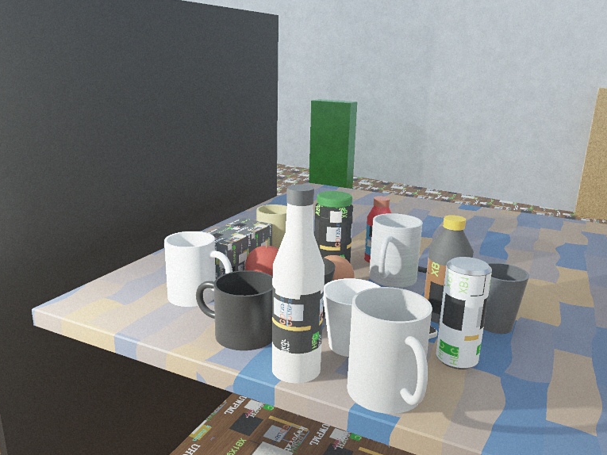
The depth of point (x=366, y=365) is 569 mm.
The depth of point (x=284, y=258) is 588 mm.
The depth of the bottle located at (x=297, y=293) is 589 mm.
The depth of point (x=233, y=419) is 1494 mm.
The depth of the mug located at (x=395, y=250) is 869 mm.
